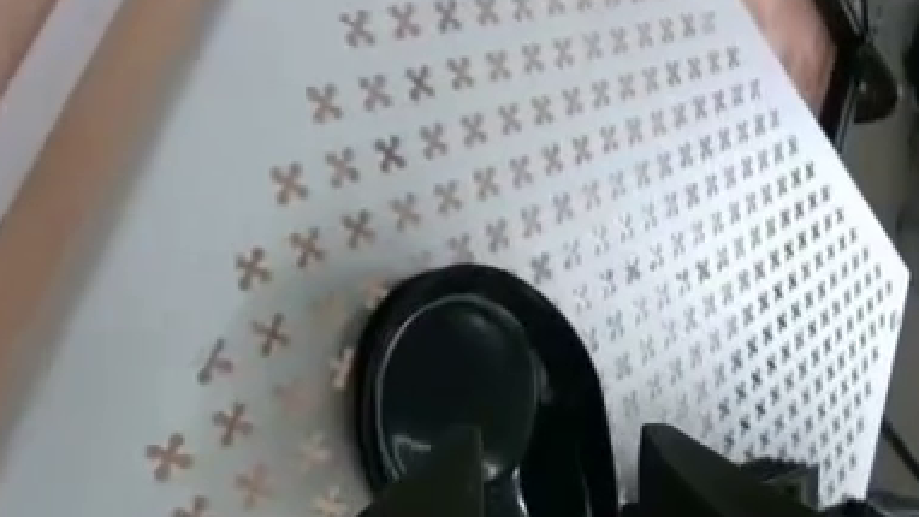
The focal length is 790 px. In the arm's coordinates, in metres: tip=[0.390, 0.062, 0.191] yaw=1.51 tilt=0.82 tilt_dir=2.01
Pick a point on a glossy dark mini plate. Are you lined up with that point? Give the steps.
Glossy dark mini plate: pixel (472, 354)
Spot straight below the gripper: (385, 434)
Gap right in the picture ≈ 0.018 m
Gap up in the picture ≈ 0.014 m
Picture right, in the arm's axes = (cos(yaw), sin(yaw)) = (cos(1.51), sin(1.51)) = (0.061, 0.998)
Picture up, in the arm's axes = (-sin(yaw), cos(yaw)) = (-0.998, 0.061)
Move = gap right · picture right + gap up · picture up = 0.018 · (0.061, 0.998) + 0.014 · (-0.998, 0.061) = (-0.013, 0.019) m
Target = tip + move = (0.390, 0.062) + (-0.013, 0.019) = (0.377, 0.081) m
Length of the move = √((-0.013)² + 0.019²) = 0.023 m
Lined up (within 0.02 m)? 0.023 ≥ 0.02, so no
